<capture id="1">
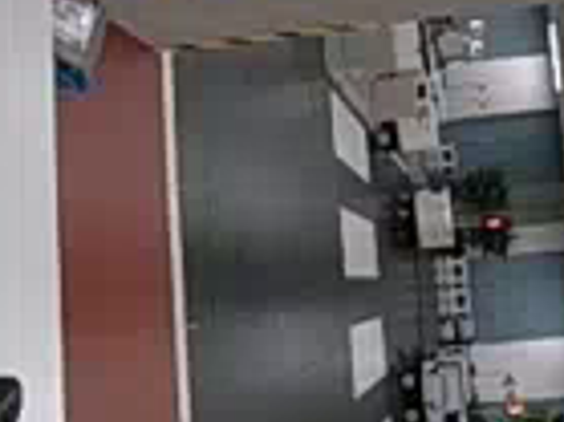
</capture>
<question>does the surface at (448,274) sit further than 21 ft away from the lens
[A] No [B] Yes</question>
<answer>B</answer>
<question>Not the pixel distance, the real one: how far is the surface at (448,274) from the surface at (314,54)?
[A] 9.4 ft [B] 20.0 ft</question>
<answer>B</answer>
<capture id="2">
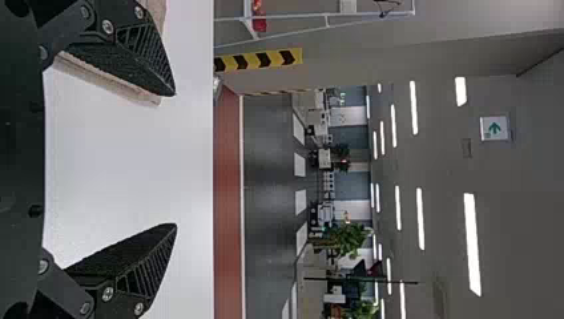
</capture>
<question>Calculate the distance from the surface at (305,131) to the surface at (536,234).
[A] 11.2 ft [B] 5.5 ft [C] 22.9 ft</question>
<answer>C</answer>
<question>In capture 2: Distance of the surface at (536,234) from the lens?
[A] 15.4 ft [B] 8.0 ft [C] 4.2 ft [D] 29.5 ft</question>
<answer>B</answer>
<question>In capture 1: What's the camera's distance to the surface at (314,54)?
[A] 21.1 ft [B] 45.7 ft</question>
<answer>A</answer>
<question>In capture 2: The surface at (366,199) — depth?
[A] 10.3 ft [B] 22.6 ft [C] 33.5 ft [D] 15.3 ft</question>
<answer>C</answer>
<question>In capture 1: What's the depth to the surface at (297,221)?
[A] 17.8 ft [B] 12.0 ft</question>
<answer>A</answer>
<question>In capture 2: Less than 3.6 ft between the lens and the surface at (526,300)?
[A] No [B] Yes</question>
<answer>A</answer>
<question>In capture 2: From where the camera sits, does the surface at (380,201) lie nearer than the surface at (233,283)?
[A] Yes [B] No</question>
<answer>B</answer>
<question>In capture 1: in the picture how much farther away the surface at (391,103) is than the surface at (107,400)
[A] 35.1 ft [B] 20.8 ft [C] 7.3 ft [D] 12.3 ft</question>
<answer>B</answer>
